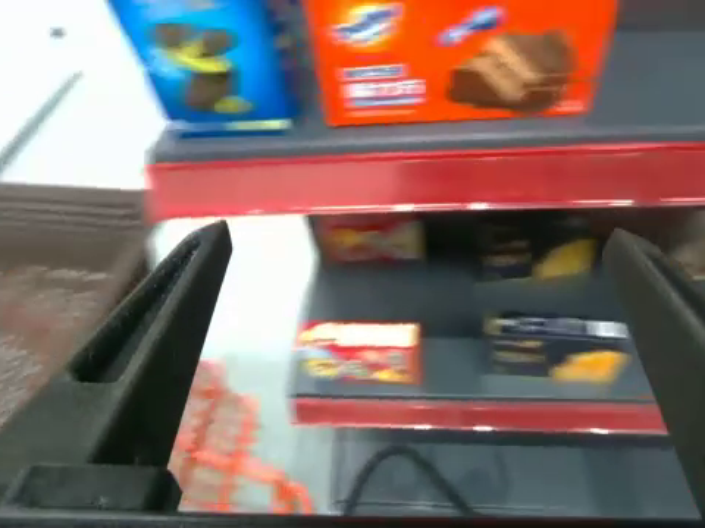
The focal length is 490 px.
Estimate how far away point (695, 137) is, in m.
0.301
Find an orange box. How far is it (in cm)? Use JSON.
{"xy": [456, 59], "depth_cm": 29.7}
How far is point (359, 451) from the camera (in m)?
1.202
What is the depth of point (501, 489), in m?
1.083
